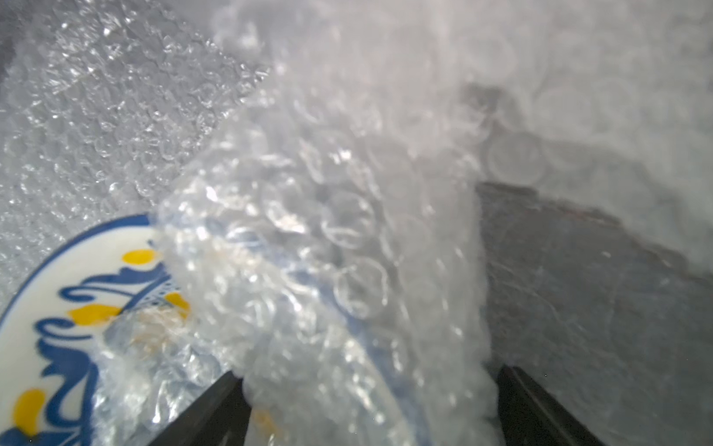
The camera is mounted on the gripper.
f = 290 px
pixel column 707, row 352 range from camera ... 3 in
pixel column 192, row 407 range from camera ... 3 in
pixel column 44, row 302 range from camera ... 4 in
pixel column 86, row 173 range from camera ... 6 in
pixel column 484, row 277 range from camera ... 4 in
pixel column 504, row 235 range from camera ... 4 in
